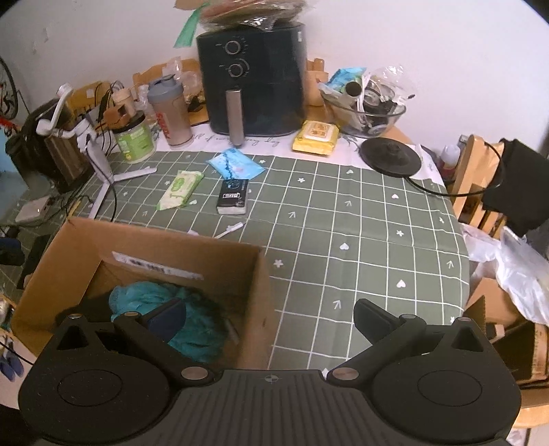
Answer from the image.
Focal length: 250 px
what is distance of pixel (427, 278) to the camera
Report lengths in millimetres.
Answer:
Approx. 350mm.
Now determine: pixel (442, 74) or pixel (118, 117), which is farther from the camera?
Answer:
Pixel (442, 74).
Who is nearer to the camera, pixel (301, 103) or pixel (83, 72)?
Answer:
Pixel (301, 103).
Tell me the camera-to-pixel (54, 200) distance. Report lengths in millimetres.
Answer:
Approx. 548mm.
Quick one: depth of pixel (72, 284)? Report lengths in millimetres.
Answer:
Approx. 257mm.
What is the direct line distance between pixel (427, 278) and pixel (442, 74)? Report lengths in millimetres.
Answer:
Approx. 709mm.
